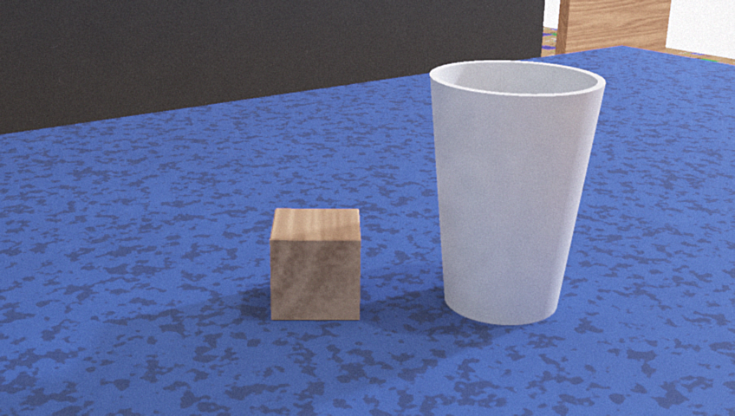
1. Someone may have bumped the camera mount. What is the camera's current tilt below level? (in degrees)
20
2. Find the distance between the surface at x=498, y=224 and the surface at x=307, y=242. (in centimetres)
8.1
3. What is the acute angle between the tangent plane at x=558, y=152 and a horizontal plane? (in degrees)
84
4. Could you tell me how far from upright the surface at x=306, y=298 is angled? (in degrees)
0
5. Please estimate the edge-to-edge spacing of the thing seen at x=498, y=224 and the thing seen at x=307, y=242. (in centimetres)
3.6
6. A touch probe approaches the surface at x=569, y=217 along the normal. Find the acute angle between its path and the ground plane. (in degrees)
7
